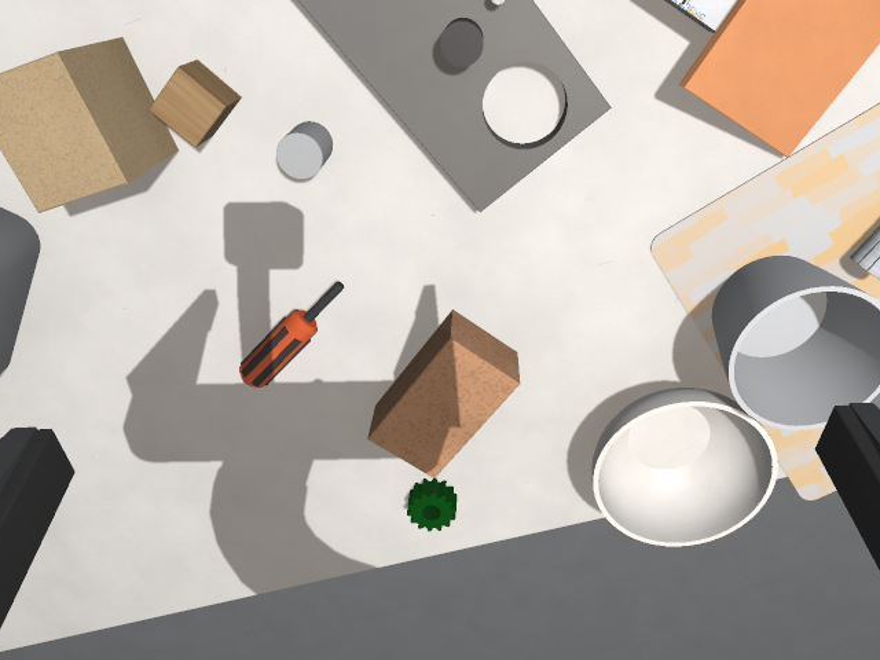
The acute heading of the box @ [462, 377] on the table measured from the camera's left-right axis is 55°.
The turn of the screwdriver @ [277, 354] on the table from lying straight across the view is 47°.
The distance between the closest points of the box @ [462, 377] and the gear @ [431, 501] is 1.2 inches.
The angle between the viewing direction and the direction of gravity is 27°.
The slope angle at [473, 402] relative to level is 0°.
